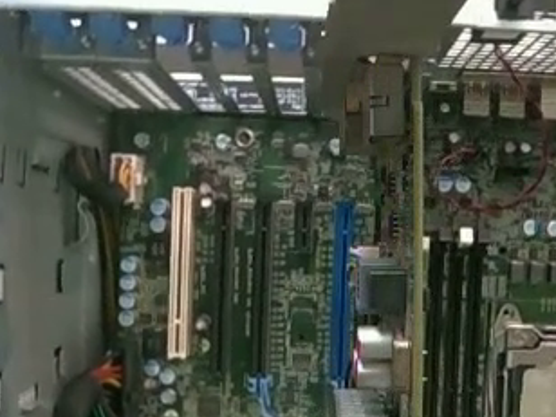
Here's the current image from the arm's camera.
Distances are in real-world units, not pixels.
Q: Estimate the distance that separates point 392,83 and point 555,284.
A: 272mm
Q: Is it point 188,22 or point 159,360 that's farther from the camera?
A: Point 159,360
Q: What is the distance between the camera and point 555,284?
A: 360mm
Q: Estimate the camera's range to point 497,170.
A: 365mm
